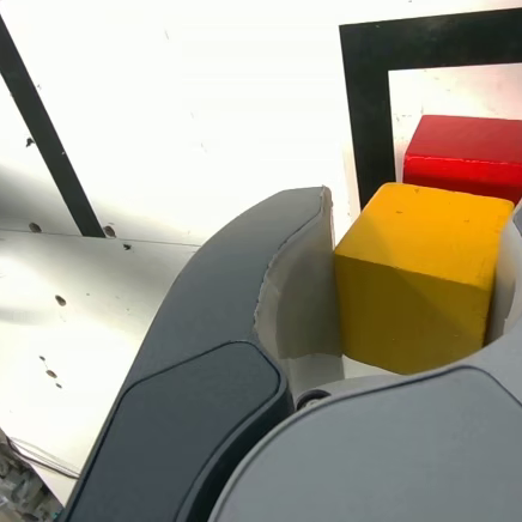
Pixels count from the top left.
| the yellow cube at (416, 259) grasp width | 3.7 centimetres |
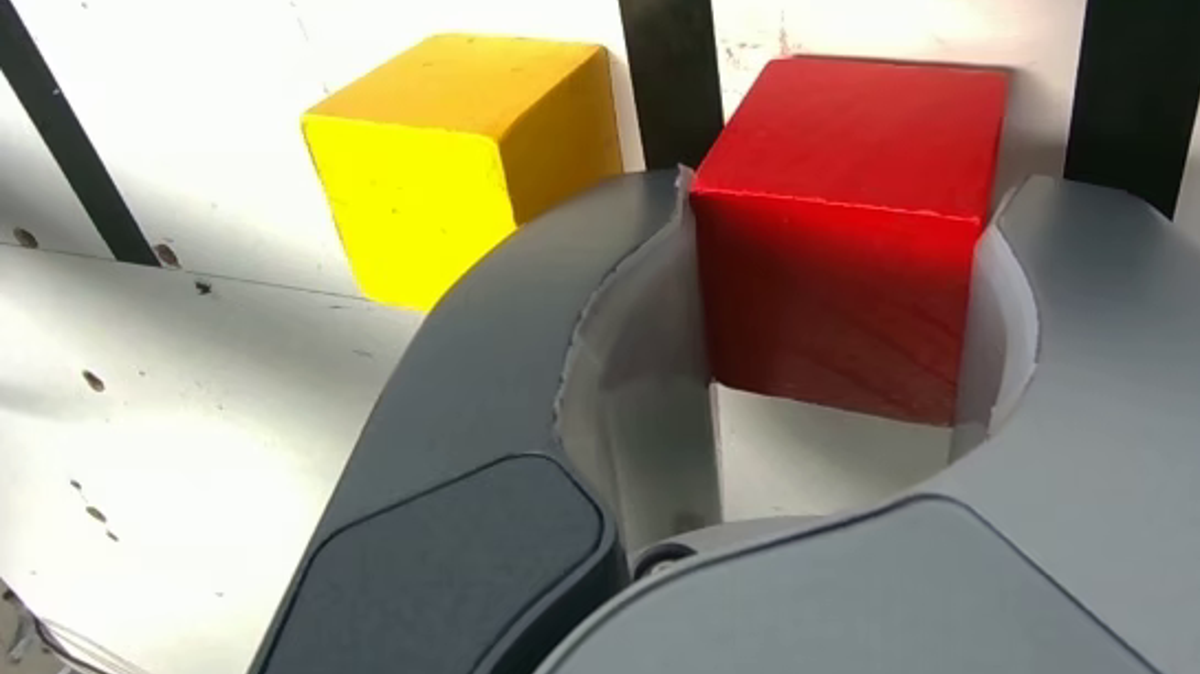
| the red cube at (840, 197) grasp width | 3.6 centimetres |
